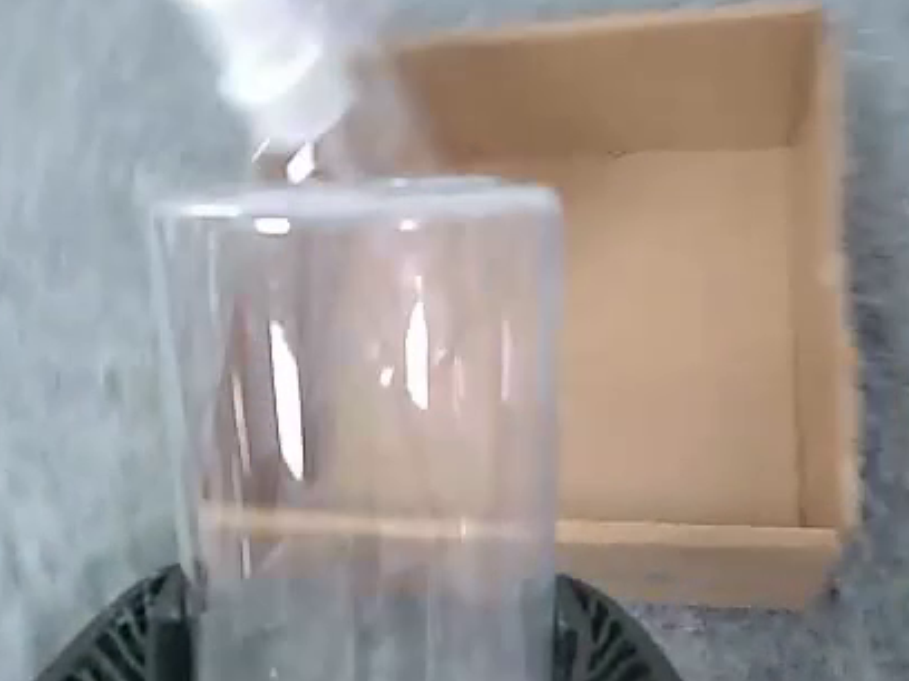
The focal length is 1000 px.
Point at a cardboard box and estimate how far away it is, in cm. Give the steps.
Position in the image: (685, 323)
Edge pixels: (614, 14), (656, 600)
Apparent size = sqrt((656 - 614)^2 + (600 - 14)^2) = 588 px
Real size: about 17.0 cm
Depth = focal length * real size / apparent size = 1000 * 17.0 / 588 = 28.9 cm
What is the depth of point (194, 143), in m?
0.410
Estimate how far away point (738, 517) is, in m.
0.279
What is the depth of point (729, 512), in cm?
28.0
